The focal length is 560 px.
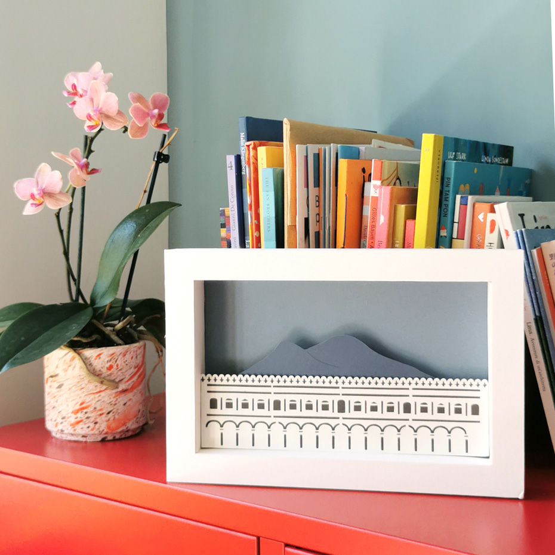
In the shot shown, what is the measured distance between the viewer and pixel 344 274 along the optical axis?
0.67m

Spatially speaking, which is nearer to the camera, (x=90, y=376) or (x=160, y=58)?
(x=90, y=376)

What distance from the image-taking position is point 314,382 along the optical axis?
710mm

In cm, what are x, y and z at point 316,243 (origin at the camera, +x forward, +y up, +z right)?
(80, 5, 6)

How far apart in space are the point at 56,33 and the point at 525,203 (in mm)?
986

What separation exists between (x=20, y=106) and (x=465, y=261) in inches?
36.0

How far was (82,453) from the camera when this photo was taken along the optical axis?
2.64 feet

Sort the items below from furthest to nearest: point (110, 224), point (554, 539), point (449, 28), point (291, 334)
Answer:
point (110, 224) > point (449, 28) > point (291, 334) > point (554, 539)

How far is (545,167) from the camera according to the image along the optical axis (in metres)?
0.91

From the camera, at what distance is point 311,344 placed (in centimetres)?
73

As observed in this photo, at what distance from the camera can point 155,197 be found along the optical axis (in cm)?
138

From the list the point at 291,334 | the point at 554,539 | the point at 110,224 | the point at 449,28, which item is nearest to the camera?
the point at 554,539

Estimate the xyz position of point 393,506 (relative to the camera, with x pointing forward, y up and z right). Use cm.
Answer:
(62, -25, 13)

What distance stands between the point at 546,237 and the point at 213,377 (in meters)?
0.45

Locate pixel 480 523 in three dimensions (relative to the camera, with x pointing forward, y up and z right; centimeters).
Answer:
(58, -25, 21)

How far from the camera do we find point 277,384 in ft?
2.35

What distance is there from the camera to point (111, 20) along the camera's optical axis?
1281mm

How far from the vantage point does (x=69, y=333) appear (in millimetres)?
797

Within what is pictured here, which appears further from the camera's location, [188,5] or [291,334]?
[188,5]

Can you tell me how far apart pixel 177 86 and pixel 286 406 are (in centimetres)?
95

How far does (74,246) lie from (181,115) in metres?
0.42

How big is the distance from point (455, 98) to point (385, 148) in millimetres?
273

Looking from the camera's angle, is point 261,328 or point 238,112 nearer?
point 261,328
